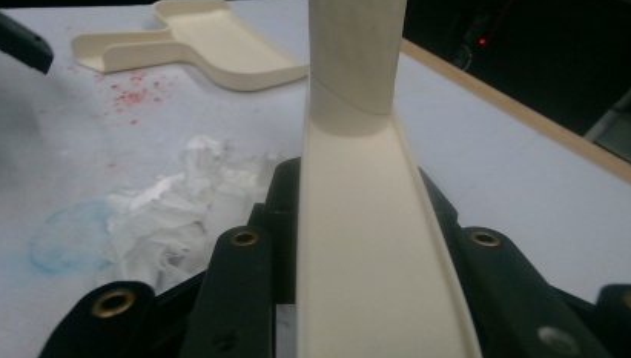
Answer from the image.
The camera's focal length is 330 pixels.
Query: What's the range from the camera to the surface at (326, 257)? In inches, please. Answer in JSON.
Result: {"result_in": 2.8}
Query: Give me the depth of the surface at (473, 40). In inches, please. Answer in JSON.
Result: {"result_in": 67.1}
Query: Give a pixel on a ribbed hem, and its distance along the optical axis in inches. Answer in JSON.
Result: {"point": null, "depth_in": null}
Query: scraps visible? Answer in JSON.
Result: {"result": true}
